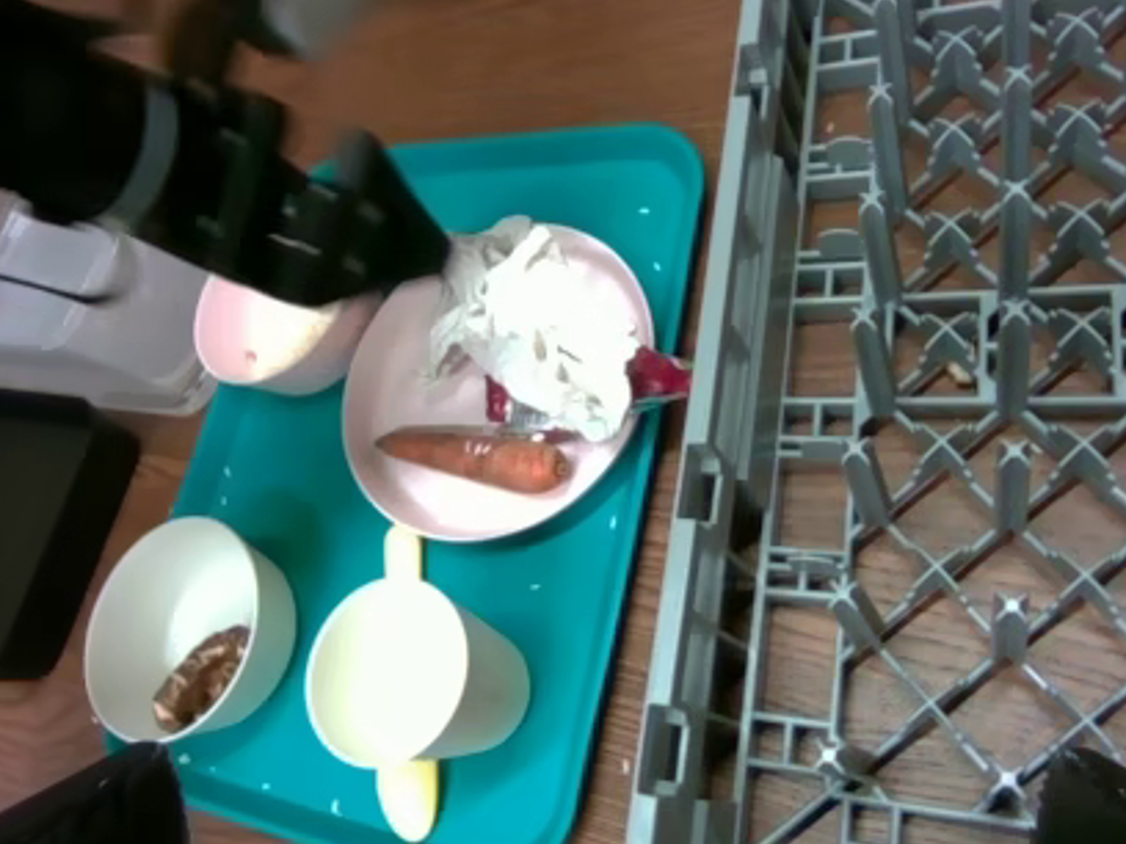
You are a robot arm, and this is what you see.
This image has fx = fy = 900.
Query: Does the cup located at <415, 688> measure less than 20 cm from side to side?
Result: yes
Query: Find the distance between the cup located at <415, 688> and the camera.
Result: It's roughly 37.1 cm from the lens.
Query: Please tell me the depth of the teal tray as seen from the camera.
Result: Roughly 52.2 cm from the viewpoint.
